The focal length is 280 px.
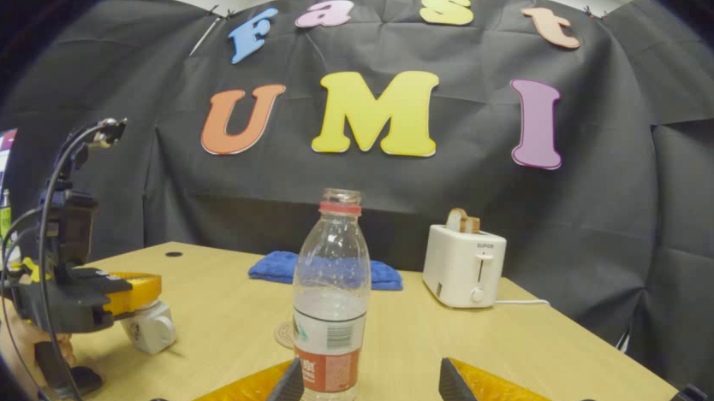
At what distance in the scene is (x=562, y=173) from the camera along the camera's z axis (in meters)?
0.57

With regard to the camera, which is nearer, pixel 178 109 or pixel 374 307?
pixel 374 307

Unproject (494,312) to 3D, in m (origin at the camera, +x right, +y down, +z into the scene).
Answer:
(0.265, 0.237, 0.438)

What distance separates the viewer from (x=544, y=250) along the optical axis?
1.925ft

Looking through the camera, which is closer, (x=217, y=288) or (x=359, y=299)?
(x=359, y=299)

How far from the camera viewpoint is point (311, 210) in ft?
2.49

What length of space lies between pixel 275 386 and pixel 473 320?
1.389 feet

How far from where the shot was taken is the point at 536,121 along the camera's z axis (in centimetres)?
58.3

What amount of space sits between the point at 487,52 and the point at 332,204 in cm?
83.4

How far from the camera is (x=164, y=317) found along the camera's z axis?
24.4 cm

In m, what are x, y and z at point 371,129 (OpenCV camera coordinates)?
(0.036, -0.225, 0.740)

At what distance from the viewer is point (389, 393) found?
0.701 ft

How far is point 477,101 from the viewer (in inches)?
26.00

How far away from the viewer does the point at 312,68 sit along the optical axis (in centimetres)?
83.5

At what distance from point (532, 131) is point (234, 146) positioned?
35.49 inches

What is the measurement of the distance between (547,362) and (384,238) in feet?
1.73

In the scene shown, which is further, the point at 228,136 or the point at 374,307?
the point at 228,136

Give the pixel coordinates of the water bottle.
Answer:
(330, 305)
